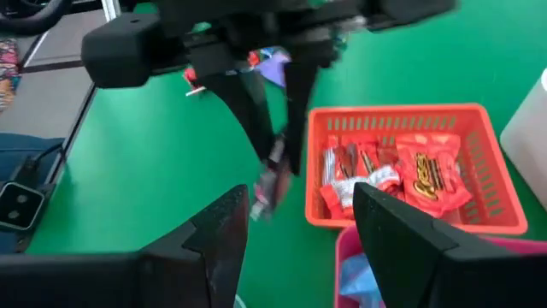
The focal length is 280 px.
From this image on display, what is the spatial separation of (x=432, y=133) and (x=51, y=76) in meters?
2.196

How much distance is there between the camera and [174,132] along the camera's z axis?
359 millimetres

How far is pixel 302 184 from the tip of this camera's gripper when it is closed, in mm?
186

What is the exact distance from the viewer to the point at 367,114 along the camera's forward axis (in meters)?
0.260

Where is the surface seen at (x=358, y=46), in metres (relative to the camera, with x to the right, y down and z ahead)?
(0.118, -0.146, 0.379)

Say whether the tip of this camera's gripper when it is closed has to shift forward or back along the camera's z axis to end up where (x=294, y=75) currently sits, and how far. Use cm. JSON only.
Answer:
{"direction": "forward", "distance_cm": 3.3}

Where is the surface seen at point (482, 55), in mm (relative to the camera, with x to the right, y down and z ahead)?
(257, -120, 337)

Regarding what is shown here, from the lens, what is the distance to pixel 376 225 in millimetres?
85

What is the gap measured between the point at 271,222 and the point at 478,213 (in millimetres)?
180

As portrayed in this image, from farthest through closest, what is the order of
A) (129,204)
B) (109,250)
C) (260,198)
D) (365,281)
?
(129,204) → (109,250) → (365,281) → (260,198)

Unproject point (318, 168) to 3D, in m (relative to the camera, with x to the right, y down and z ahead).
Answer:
(0.042, 0.014, 0.255)

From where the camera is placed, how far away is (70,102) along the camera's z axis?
1.578 m

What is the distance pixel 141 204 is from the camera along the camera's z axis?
31.4 centimetres

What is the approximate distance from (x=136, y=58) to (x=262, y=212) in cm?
10.1

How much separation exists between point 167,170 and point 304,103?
9.19 inches

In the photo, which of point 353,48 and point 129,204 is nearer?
point 129,204

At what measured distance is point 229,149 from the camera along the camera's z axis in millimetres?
332

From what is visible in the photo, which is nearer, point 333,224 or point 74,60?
point 333,224

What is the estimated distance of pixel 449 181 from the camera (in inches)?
9.06

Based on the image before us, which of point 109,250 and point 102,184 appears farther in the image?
point 102,184

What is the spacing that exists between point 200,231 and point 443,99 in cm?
33.6

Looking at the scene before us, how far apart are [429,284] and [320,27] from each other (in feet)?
0.403

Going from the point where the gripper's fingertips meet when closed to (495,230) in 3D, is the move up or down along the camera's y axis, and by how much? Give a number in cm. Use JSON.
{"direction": "down", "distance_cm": 3.5}

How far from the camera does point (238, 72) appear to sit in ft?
0.480

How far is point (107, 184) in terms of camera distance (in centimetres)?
33.5

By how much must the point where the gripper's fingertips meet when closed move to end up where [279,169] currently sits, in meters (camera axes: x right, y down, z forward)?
(-0.007, -0.010, 0.039)

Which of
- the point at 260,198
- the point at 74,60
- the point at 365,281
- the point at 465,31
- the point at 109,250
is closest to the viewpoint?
the point at 260,198
